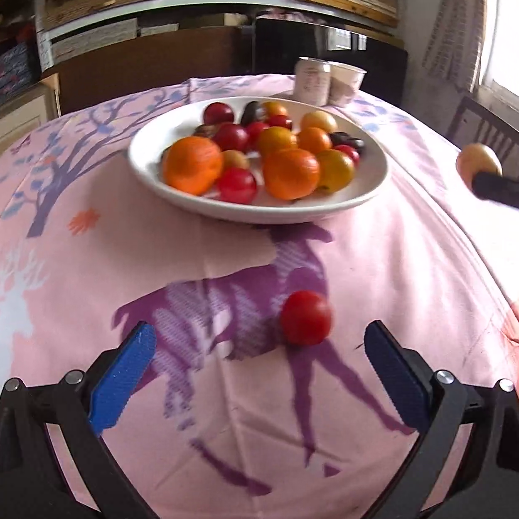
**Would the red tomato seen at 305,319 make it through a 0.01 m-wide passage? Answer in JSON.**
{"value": false}

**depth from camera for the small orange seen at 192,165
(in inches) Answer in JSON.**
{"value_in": 6.5}

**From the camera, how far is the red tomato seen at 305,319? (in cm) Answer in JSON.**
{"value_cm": 12.5}

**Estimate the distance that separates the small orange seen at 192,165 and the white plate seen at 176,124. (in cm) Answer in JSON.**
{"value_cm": 14.7}

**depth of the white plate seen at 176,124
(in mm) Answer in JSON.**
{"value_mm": 265}

